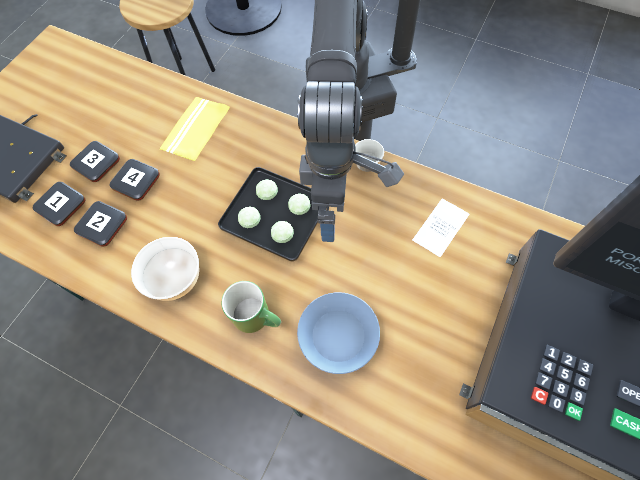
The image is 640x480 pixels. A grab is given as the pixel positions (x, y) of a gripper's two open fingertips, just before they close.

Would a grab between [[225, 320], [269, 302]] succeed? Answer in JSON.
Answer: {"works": true}

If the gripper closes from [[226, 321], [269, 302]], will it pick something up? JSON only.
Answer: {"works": true}

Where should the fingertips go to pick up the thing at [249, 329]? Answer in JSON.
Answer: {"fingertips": [[233, 330], [270, 305]]}

